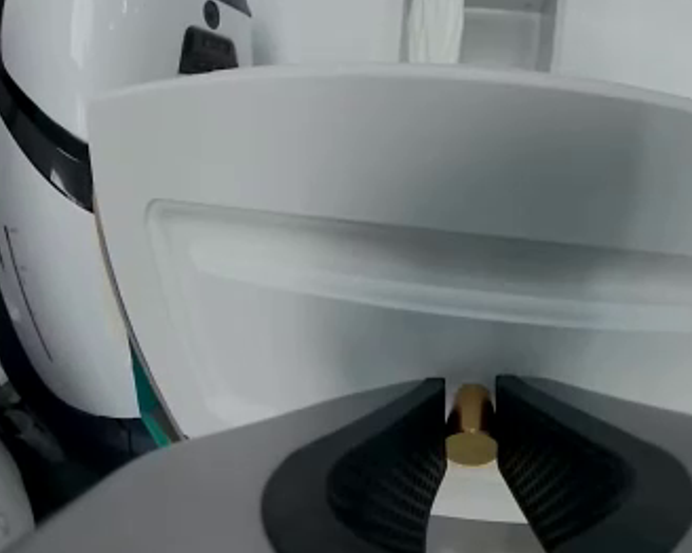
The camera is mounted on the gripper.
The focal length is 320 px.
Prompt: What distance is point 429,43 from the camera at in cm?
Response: 33.7 cm.

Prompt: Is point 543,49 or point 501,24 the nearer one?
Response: Point 543,49.

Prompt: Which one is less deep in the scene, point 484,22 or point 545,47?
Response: Point 545,47.

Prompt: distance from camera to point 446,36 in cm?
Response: 32.8 cm.

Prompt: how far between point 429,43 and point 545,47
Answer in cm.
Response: 27.6 cm.

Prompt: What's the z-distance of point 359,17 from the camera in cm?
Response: 66.3 cm.

